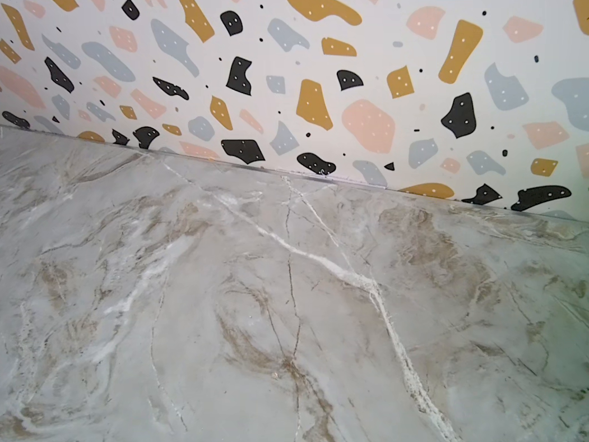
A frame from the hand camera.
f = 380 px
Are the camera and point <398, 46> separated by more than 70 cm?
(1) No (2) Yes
(1) No
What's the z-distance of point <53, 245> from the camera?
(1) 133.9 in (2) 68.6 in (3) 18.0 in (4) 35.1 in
(3) 18.0 in
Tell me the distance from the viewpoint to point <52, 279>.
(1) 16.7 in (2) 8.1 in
(1) 16.7 in
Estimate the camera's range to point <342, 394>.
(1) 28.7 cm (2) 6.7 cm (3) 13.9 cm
(1) 28.7 cm
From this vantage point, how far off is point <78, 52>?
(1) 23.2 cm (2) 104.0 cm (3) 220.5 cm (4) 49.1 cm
(4) 49.1 cm
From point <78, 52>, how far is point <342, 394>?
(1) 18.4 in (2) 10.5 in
(1) 18.4 in
